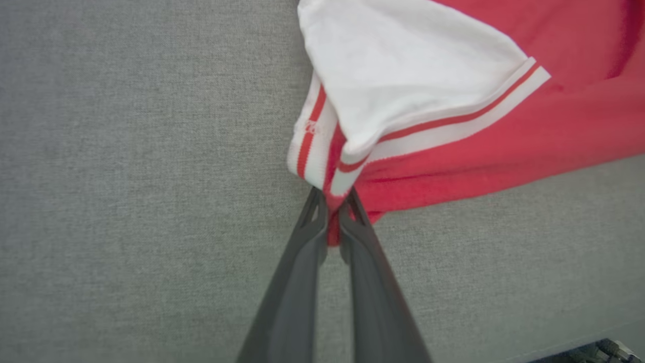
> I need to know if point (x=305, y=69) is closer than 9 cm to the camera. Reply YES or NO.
NO
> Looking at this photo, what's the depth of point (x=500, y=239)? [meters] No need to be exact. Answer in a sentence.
The estimated depth of point (x=500, y=239) from the camera is 0.14 m.
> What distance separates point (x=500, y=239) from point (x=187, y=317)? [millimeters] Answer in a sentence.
Measured in 3D, the distance from point (x=500, y=239) to point (x=187, y=317) is 172 mm.
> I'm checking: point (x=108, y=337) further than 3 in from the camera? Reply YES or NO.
YES
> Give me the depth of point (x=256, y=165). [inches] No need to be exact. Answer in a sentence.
Measured from the camera, point (x=256, y=165) is 5 in away.
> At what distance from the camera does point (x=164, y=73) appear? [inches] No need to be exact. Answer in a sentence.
The distance from the camera to point (x=164, y=73) is 5 in.
